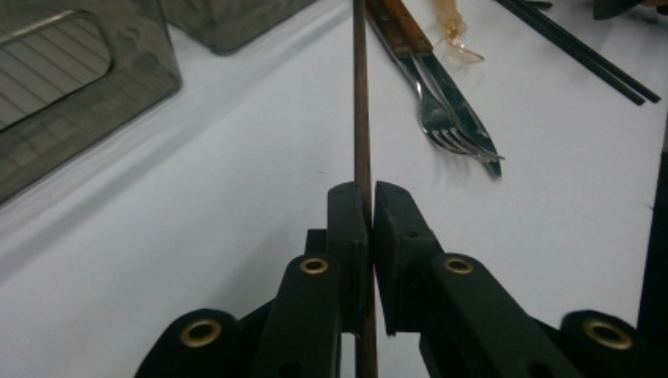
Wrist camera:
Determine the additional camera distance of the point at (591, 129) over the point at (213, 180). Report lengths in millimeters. That's about 56 mm.
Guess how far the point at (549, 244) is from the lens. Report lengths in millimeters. It's about 179 mm away.
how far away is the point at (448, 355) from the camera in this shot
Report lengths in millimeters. The camera is 64 mm from the point at (448, 355).
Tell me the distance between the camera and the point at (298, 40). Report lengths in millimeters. Roughly 239 mm.
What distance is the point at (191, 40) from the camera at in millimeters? 225 mm from the camera.
